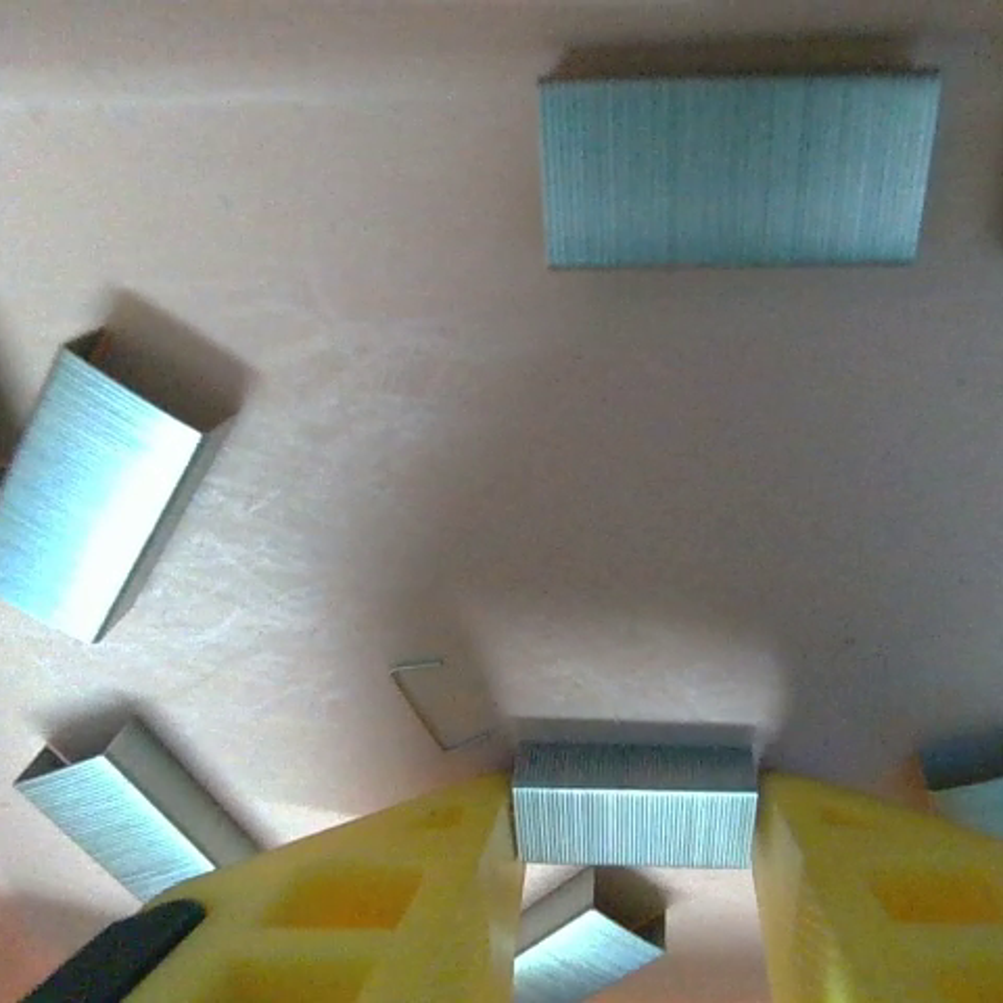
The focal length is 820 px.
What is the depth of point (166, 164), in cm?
6.0
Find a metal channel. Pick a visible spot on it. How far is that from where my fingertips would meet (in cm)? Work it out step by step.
Where the fingertips would meet: at (637, 813), depth ≈ 9.3 cm
Metal channel: at (611, 805), depth ≈ 8.5 cm
Forward = object depth − fingertip depth = 8.5 − 9.3 = -0.8 cm
Right of the fingertips ≈ -0.3 cm
Down from the fingertips ≈ -0.4 cm
Distance = √(forward² + right² + down²) = √((-0.8)² + (-0.3)² + (-0.4)²) = 0.9 cm
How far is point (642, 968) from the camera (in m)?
0.109
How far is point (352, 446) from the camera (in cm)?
7.2
